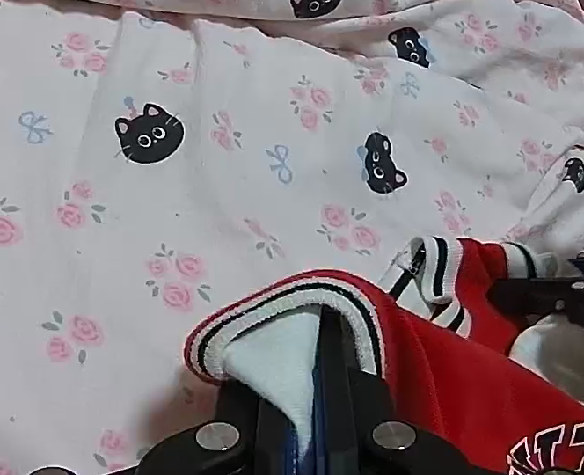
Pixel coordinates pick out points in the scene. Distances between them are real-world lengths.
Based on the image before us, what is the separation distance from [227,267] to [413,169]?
5.13 inches

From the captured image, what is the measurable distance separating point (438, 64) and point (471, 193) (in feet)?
0.311

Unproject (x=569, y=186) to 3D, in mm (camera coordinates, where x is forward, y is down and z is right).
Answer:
(331, -31, 188)

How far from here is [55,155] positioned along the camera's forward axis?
0.208 metres

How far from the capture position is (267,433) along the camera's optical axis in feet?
0.273

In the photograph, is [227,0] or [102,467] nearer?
[102,467]

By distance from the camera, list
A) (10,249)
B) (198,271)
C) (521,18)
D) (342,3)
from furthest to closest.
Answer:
(521,18), (342,3), (198,271), (10,249)

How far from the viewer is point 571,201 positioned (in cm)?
33.1

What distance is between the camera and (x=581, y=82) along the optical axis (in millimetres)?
375

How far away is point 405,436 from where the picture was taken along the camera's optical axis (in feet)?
0.263

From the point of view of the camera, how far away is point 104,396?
165mm

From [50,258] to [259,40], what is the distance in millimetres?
164

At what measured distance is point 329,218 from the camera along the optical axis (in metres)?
0.256

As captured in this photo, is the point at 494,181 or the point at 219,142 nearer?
the point at 219,142

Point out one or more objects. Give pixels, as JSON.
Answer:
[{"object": "jersey", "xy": [477, 390]}]

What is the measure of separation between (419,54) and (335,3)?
75 millimetres

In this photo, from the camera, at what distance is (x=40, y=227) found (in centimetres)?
18.9

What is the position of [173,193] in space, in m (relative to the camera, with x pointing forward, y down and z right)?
(0.225, -0.018, -0.050)
